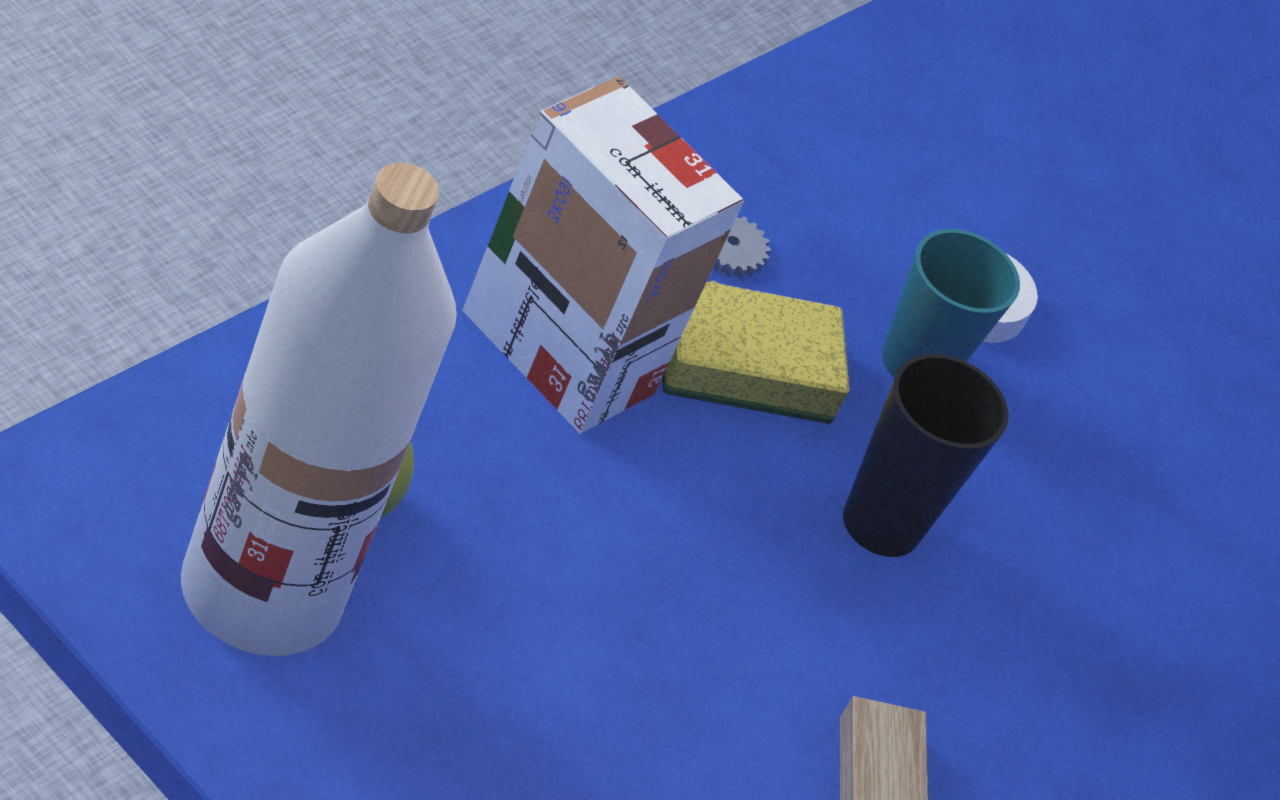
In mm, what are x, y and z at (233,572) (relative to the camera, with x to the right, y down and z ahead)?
(-206, 87, 1751)

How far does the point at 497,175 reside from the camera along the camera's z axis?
129.91 inches

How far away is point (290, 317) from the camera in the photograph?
1.63 m

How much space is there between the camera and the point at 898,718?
1.86 m

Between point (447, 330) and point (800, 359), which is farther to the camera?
point (800, 359)

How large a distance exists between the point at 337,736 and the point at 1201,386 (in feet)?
2.13

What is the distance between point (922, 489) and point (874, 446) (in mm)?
37

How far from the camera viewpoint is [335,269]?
161.5 cm

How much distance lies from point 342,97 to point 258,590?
160.4 centimetres

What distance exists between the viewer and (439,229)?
6.656 feet

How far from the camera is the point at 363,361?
1623mm

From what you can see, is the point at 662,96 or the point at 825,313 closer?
the point at 825,313

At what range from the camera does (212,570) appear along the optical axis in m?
1.76

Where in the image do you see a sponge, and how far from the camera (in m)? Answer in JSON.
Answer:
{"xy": [762, 354], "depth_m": 1.996}

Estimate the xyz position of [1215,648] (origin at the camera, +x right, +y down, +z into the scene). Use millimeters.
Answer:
(333, 144, 1996)

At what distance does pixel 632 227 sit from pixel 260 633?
11.67 inches

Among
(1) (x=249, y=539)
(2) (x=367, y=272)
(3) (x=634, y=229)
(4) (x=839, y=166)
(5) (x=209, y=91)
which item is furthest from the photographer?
(5) (x=209, y=91)

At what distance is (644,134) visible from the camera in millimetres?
1884
